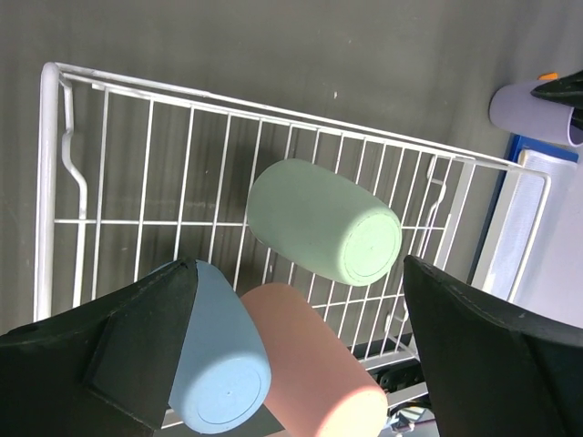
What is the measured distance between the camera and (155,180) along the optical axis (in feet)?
0.936

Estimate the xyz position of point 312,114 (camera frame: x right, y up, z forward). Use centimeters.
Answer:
(1.6, 10.1, 34.2)

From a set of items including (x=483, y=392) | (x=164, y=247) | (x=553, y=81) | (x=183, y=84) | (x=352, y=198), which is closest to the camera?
(x=483, y=392)

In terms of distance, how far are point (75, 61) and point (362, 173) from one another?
278 millimetres

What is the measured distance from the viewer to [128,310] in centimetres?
9.2

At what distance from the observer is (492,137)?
0.502 meters

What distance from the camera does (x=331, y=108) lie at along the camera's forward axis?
351 mm

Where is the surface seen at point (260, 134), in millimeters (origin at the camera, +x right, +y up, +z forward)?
(-32, 77, 321)

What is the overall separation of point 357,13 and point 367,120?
0.102 m

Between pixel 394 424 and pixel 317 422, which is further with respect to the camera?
pixel 394 424

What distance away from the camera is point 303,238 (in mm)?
226

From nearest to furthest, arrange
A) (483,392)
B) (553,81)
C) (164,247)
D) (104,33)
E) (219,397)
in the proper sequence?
(483,392) → (219,397) → (104,33) → (164,247) → (553,81)

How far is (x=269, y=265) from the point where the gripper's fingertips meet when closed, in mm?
220

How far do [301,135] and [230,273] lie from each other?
15.1 centimetres

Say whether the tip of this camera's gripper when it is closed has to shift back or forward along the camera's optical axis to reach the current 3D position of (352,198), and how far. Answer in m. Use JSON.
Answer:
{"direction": "forward", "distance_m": 0.067}

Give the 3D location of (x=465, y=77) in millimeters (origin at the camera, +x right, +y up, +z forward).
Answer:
(212, 176, 439)

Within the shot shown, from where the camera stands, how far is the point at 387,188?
42.1cm

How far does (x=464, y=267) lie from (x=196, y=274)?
512 mm

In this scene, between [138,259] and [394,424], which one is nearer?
[138,259]

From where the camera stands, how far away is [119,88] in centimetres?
21.8

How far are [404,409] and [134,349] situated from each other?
597 millimetres

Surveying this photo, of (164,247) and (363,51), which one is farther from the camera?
(363,51)

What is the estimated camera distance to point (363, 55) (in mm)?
353

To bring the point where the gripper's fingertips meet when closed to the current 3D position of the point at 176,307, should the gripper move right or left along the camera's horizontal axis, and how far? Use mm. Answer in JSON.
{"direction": "left", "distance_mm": 43}

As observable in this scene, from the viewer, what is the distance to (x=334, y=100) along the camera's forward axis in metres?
0.351

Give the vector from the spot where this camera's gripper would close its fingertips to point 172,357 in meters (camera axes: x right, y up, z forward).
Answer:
(-0.044, -0.029, -0.027)
